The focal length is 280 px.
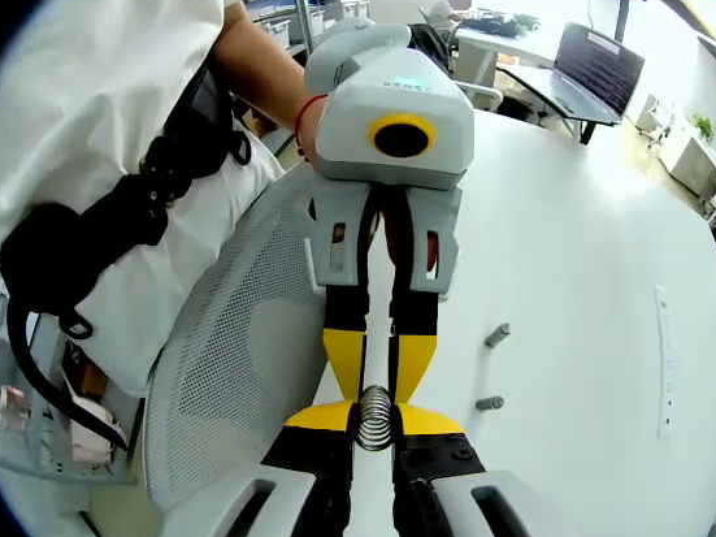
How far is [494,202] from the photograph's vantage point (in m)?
0.427

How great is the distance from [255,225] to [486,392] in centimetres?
33.1

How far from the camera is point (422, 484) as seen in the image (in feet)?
0.185

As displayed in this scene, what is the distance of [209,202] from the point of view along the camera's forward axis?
0.198 m

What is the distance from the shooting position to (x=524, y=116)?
1.693 metres

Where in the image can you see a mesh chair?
[226, 371]

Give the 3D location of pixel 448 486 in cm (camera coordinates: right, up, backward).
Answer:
(2.3, -5.6, -5.2)

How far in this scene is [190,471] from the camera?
0.170 m

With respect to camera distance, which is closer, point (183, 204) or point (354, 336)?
point (354, 336)

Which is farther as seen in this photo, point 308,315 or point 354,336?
point 308,315

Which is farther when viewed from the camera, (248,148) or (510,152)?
(510,152)

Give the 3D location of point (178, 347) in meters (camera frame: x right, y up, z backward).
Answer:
(-0.170, -0.074, -0.214)

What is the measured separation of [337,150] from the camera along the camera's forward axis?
119mm

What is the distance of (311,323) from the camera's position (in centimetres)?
35.3

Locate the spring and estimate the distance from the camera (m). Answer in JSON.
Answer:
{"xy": [374, 415], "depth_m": 0.102}

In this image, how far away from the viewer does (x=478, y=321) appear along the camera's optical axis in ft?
1.075

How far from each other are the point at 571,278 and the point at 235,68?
1.715 feet

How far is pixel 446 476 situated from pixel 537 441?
1.006ft

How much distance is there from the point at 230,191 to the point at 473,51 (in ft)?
7.078
